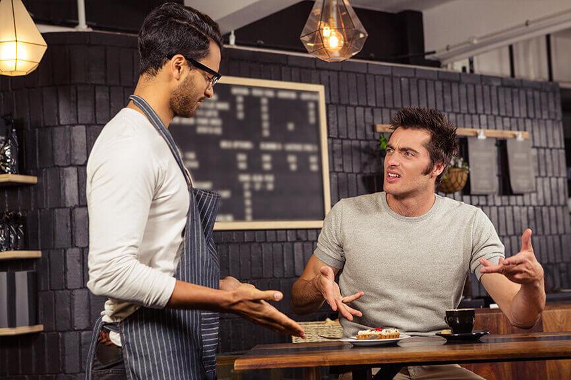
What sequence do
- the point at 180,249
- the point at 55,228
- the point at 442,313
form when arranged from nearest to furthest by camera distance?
the point at 180,249 → the point at 442,313 → the point at 55,228

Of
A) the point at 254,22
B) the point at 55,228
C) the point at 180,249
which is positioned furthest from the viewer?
the point at 254,22

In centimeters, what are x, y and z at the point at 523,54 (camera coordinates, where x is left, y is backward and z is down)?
(-246, -805, -140)

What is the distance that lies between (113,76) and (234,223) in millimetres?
1384

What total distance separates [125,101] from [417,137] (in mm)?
2962

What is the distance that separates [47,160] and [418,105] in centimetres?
323

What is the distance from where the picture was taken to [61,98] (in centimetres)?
537

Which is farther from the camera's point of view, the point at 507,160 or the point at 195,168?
the point at 507,160

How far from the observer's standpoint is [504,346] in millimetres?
2070

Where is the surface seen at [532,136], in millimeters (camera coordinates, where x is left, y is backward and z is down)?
(-2430, -7672, -526)

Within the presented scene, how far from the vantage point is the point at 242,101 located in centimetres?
595

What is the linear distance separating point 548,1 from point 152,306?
574cm

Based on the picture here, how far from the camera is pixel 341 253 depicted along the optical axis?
9.66 ft

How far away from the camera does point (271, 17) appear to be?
6.72 m

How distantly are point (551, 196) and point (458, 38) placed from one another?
1.86m

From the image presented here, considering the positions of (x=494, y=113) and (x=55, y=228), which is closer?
(x=55, y=228)

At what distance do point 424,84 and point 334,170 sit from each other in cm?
132

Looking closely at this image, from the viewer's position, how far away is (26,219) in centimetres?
543

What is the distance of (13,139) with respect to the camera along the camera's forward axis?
5.33 meters

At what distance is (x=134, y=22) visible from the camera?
6.05m

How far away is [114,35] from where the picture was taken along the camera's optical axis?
548 cm

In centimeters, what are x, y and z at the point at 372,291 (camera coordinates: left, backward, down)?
(-31, -278, 36)
